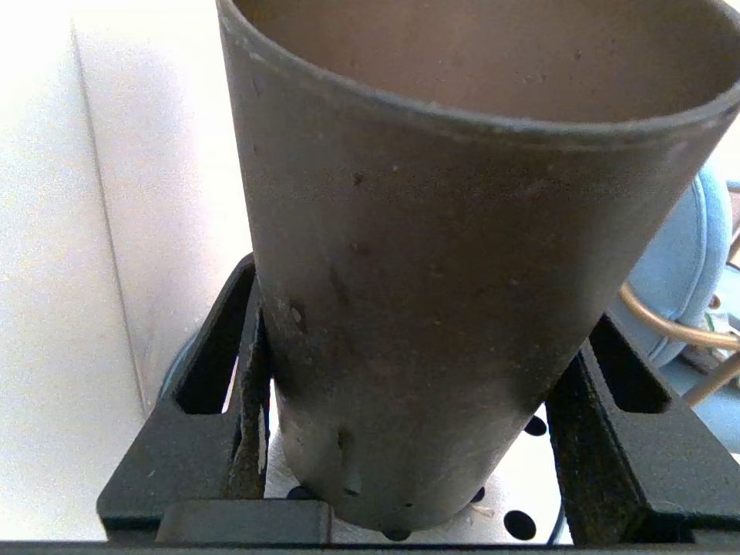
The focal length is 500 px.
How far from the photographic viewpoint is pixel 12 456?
114mm

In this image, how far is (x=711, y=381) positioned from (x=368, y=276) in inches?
29.03

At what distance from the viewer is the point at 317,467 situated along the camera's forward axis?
144 mm

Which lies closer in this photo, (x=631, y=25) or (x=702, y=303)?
(x=631, y=25)

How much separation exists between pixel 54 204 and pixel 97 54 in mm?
28

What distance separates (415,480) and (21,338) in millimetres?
99

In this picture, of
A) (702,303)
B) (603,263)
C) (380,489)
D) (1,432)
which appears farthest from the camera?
(702,303)

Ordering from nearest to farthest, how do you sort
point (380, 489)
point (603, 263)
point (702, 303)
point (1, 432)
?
point (603, 263)
point (1, 432)
point (380, 489)
point (702, 303)

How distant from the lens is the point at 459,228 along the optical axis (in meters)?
0.07

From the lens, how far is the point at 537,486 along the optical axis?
15.3 centimetres

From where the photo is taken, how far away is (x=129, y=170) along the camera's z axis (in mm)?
97

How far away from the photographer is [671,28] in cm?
10.3

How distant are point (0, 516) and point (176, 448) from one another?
69 mm

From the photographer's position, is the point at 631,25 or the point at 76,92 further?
the point at 631,25

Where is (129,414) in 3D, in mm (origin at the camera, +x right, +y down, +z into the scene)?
(-65, 37, 132)

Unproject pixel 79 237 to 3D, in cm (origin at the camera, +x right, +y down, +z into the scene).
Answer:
(-5.7, -0.8, 9.4)

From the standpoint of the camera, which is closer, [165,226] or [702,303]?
[165,226]

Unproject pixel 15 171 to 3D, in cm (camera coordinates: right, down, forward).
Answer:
(-6.0, -1.8, 8.1)

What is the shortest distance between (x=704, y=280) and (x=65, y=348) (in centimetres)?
64.5

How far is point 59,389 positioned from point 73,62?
72 mm

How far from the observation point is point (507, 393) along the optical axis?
108 millimetres

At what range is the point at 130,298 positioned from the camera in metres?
0.11

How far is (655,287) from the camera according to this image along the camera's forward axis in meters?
0.64
